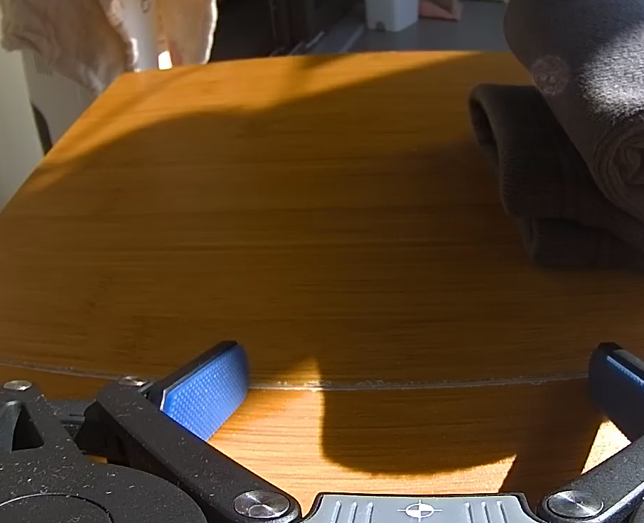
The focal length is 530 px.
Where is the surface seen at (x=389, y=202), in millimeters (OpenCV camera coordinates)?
(29, -25, 226)

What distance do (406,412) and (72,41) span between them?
0.39 m

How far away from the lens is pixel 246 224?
0.23 metres

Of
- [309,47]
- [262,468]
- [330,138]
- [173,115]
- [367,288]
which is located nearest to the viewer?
[262,468]

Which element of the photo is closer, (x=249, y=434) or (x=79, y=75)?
(x=249, y=434)

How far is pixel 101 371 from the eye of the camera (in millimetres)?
175

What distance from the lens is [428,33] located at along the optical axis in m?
1.87

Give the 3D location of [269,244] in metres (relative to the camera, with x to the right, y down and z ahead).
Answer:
(-0.021, -0.007, 0.215)

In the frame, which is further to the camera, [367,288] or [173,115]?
[173,115]

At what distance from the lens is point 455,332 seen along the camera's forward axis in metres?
0.17

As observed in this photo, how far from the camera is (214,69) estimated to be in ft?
1.19

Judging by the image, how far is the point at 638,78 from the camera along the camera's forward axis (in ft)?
0.46

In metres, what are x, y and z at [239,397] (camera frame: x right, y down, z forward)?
(-0.023, 0.037, 0.141)

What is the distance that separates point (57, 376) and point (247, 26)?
1.92 m

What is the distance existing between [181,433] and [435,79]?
11.35 inches

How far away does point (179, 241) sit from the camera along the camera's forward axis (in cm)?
22.2

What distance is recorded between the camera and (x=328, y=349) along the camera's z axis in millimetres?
172

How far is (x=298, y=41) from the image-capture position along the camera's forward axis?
169.4cm

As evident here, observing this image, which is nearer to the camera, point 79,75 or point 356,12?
point 79,75

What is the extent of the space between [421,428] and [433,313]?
0.149 ft

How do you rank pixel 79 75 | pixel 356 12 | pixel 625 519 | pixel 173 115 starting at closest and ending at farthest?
pixel 625 519, pixel 173 115, pixel 79 75, pixel 356 12

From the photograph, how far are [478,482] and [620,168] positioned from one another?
10.3 centimetres

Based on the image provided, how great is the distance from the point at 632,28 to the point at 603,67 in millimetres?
31
